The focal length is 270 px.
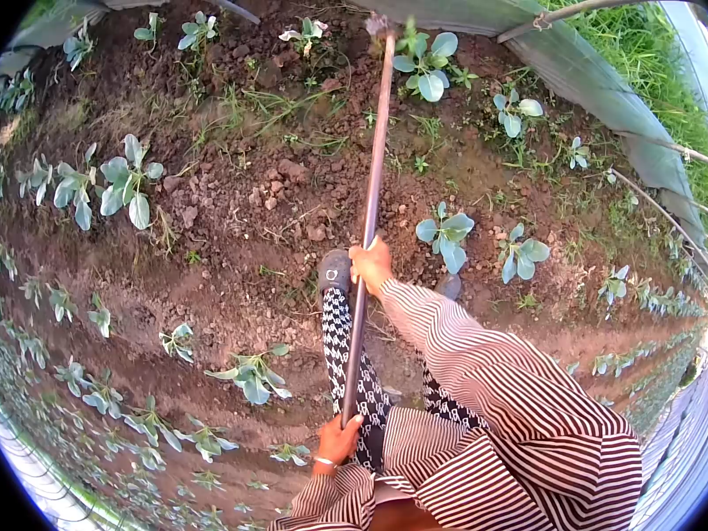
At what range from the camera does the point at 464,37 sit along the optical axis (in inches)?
26.68

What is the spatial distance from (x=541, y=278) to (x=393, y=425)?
40.57 inches

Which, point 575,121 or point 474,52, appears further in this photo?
point 575,121

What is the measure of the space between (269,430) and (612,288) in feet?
6.57

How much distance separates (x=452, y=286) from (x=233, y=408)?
3.957ft

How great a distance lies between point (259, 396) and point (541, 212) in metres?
1.46

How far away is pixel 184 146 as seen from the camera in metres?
0.77

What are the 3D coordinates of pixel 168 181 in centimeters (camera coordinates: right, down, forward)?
(-65.8, -28.3, 75.9)

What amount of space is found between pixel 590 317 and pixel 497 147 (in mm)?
1313

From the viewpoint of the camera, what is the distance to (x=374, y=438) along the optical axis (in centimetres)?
48.3

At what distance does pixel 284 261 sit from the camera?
101.4 centimetres

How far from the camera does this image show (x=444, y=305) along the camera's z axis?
1.294 feet

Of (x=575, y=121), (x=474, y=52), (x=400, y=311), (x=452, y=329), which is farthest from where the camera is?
(x=575, y=121)

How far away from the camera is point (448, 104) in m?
0.83

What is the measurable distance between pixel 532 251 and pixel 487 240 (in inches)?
7.75

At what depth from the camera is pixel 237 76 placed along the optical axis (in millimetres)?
716

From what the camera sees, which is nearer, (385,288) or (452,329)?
(452,329)

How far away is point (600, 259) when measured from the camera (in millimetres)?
1066

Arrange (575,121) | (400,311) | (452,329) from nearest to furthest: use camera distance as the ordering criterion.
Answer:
(452,329)
(400,311)
(575,121)

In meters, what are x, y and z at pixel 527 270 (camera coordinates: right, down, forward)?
(0.699, 0.026, 0.935)

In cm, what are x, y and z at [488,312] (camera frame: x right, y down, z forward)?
(63.8, 22.8, 117.0)

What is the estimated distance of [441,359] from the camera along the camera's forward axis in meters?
0.36

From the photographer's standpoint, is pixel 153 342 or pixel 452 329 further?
pixel 153 342
